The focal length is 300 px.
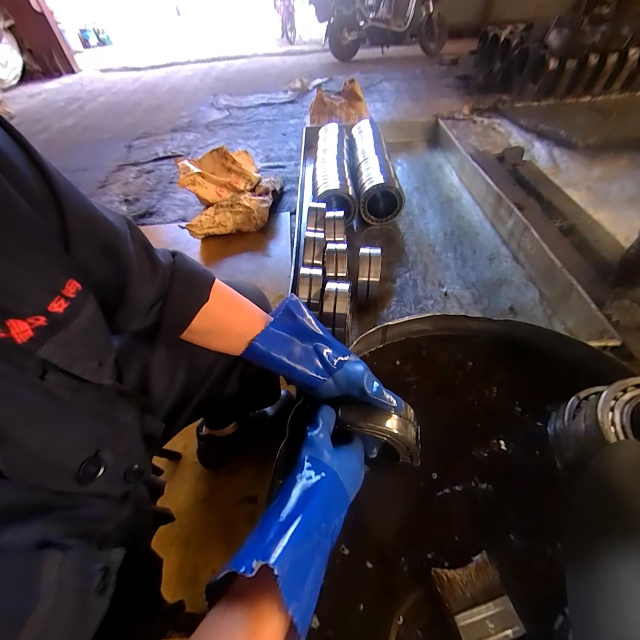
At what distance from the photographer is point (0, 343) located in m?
0.202

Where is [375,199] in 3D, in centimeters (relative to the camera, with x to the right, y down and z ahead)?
(21.6, -46.9, 116.7)

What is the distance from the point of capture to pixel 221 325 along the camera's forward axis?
37.3 centimetres

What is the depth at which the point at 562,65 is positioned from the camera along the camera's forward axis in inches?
74.84

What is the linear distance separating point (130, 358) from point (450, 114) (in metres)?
2.444

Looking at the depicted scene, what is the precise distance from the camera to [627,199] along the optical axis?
120.1 centimetres

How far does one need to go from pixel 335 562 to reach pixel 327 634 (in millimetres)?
61

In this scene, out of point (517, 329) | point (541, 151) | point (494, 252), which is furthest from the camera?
point (541, 151)

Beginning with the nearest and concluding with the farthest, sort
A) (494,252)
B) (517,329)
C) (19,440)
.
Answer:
(19,440), (517,329), (494,252)

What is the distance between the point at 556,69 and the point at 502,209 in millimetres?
1826

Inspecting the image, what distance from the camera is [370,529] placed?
381 mm

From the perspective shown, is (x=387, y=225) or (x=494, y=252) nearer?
(x=494, y=252)

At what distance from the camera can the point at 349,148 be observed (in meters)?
1.357

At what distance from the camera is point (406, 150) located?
153.2 cm

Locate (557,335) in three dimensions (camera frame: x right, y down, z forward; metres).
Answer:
(0.394, 0.026, 0.496)

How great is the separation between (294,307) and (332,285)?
370 mm

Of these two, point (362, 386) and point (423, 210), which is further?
point (423, 210)

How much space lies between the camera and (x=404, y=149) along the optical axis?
1.540m

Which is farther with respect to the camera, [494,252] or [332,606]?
[494,252]

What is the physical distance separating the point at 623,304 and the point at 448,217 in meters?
0.577

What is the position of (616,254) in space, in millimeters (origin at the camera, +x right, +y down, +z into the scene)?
(938, -208, 947)

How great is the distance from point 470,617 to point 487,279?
0.801 meters

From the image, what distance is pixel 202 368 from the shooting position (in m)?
0.452
